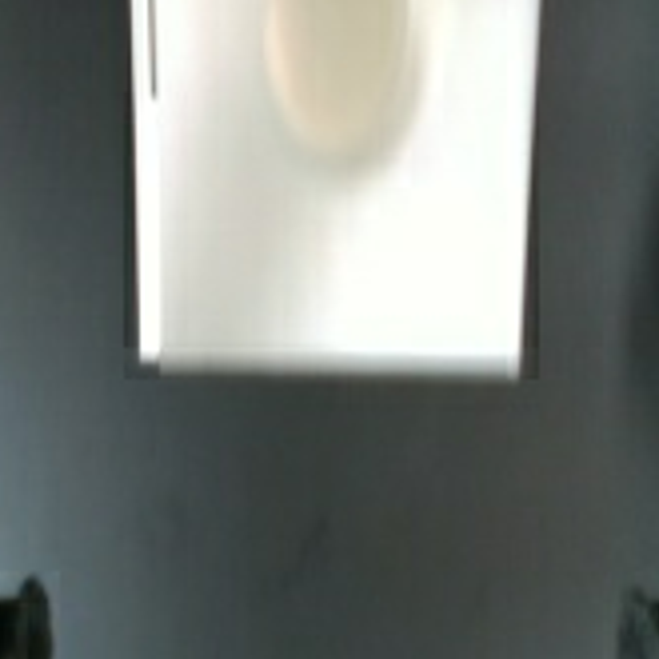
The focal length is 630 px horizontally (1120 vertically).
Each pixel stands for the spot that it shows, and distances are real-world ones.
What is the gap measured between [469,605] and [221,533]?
0.231ft

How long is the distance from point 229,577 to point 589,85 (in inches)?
4.67

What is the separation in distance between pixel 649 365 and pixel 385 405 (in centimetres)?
7.1

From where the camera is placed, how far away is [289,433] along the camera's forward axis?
0.170 m

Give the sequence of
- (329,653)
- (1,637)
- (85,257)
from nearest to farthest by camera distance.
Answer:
(1,637)
(85,257)
(329,653)

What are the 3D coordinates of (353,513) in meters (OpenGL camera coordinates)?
(0.007, -0.028, -0.175)

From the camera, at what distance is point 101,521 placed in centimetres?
16.9

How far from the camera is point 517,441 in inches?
6.92

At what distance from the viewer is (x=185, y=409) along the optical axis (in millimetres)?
167

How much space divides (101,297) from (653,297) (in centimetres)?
14.5

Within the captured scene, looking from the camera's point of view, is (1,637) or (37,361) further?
(37,361)

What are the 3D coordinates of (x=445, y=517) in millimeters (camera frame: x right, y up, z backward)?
(32, -29, -177)

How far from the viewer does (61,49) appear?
0.151 metres

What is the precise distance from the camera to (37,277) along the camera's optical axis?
158 mm

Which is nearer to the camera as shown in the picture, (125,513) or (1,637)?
(1,637)

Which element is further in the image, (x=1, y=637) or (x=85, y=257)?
(x=85, y=257)

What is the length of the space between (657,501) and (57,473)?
0.164 meters

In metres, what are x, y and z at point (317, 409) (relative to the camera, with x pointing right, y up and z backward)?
(-0.003, -0.012, -0.170)

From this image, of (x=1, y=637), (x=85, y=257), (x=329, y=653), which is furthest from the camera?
(x=329, y=653)

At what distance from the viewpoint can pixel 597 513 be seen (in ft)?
0.593

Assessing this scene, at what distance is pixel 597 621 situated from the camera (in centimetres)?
18.5

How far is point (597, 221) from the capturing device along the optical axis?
0.168 meters

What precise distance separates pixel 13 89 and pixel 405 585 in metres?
0.126
